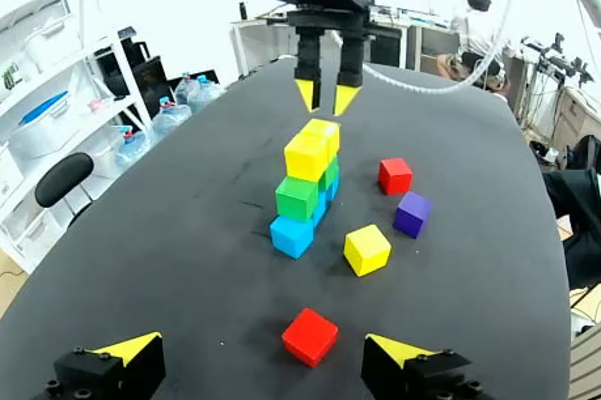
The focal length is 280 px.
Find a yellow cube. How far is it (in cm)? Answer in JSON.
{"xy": [367, 245], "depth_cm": 22.7}
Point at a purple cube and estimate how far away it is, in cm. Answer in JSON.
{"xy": [413, 211], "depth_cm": 24.1}
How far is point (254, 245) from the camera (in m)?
0.286
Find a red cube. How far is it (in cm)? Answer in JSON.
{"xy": [310, 335], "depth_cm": 18.7}
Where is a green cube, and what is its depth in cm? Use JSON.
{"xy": [296, 195], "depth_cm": 23.7}
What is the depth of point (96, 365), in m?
0.064
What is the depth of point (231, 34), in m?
2.314
